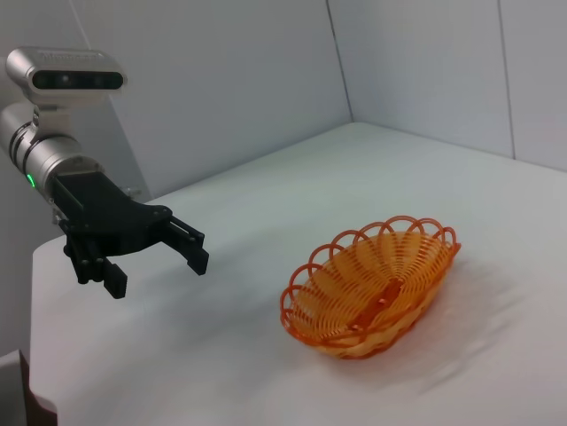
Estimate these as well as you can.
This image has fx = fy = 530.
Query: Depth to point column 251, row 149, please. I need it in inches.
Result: approximately 38.6 in
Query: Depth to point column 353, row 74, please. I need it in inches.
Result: approximately 38.0 in
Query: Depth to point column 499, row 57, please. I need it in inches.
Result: approximately 24.9 in
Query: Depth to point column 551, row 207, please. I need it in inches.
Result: approximately 21.6 in
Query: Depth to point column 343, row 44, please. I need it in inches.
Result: approximately 37.7 in
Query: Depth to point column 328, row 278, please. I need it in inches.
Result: approximately 19.1 in
